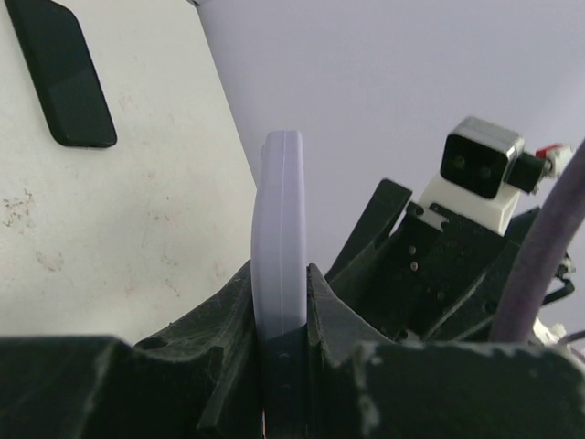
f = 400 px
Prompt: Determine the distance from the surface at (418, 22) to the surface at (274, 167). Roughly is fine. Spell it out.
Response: Seventy-six centimetres.

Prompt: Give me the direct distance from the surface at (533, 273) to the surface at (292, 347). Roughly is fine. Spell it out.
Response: Six centimetres.

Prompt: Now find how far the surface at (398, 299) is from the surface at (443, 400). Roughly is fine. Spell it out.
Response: Twenty-four centimetres.

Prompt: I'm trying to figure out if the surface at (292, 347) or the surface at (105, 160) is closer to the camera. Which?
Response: The surface at (292, 347).

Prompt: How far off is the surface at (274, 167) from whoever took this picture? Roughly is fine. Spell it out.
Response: Ten centimetres.

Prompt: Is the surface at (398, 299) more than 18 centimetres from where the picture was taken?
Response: Yes.

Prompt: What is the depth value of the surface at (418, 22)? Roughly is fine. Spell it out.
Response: Seventy-three centimetres.

